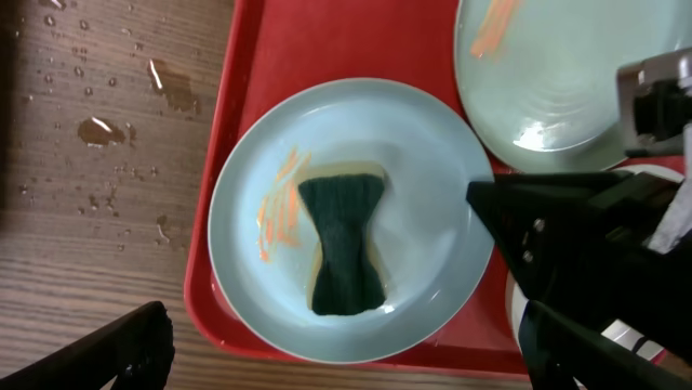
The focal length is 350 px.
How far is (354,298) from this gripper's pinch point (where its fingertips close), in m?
0.118

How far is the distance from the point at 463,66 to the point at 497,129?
0.051m

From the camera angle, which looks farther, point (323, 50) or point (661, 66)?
point (323, 50)

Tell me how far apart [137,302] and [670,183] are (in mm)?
307

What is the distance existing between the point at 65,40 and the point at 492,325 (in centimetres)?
34.0

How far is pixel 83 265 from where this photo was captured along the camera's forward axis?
21.2 cm

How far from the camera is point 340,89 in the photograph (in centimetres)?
20.4

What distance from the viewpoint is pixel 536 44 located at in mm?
234

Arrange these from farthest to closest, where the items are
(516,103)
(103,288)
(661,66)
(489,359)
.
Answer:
1. (489,359)
2. (516,103)
3. (103,288)
4. (661,66)

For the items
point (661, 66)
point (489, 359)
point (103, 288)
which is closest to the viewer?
point (661, 66)

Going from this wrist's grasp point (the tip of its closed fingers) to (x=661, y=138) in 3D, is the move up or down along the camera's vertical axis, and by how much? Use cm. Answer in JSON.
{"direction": "up", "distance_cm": 5.6}

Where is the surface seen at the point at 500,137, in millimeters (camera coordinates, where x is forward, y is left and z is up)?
(244, -107, 41)

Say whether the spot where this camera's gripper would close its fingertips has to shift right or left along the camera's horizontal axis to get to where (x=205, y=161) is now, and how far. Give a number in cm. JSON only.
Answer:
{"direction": "left", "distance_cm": 7.9}

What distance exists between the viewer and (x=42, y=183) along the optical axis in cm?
19.8

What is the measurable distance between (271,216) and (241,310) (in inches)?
2.40

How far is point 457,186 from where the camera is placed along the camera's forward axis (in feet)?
0.794

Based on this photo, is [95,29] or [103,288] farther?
[103,288]

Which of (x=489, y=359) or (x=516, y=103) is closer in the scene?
(x=516, y=103)

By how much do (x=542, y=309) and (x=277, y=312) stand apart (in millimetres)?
183

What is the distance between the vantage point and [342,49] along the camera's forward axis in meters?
0.212

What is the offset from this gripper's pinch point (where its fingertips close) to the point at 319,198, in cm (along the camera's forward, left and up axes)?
(10.8, 1.5, 3.2)

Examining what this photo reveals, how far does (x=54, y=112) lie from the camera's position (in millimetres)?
192

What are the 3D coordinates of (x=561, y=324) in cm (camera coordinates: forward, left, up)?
(7.8, -4.8, -2.9)

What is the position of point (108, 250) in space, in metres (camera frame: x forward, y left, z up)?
(0.213, 0.146, -0.033)

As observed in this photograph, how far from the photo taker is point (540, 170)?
24.4 centimetres

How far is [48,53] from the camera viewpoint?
0.609ft

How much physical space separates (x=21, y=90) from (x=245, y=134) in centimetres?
12.1
